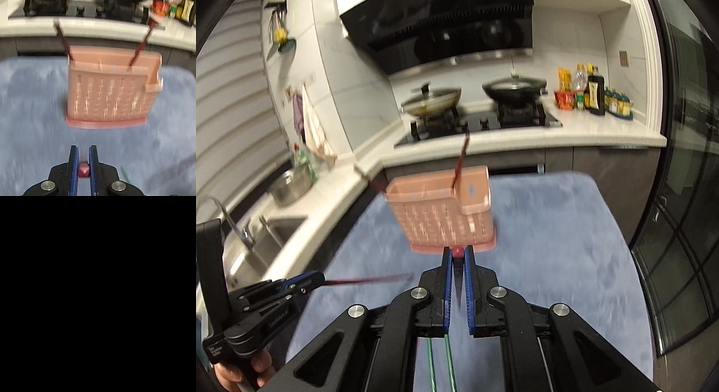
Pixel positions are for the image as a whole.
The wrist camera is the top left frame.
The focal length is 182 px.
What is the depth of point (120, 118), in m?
0.377
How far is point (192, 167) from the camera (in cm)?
31.9
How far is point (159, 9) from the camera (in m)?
0.994
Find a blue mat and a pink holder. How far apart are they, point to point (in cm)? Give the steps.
Blue mat: at (12, 124), depth ≈ 36.5 cm
Pink holder: at (109, 95), depth ≈ 32.4 cm
Difference in the image plane ≈ 20.7 cm
Depth difference = 36.5 - 32.4 = 4.1 cm
Total distance = √(difference in the image plane² + depth difference²) = √(20.7² + 4.1²) = 21.1 cm
